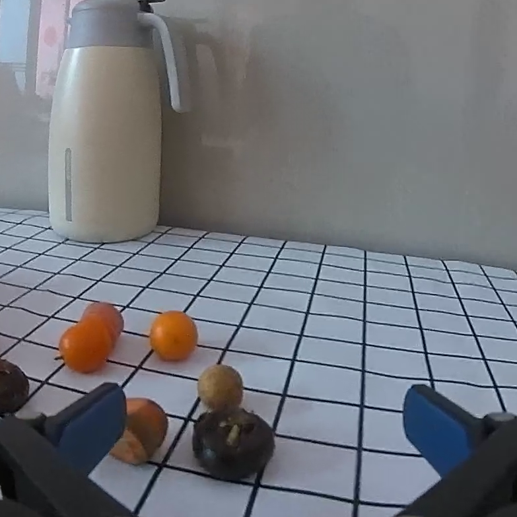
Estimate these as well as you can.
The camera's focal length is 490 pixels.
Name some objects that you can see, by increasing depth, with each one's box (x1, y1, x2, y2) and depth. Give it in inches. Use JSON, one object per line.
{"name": "brown round fruit", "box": [192, 407, 275, 481], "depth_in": 8.6}
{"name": "small tan longan", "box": [197, 364, 244, 411], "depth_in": 10.4}
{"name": "orange fruit", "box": [57, 317, 114, 374], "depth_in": 11.3}
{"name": "orange fruit", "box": [149, 311, 198, 361], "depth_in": 12.2}
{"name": "orange fruit", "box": [81, 302, 124, 342], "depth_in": 12.9}

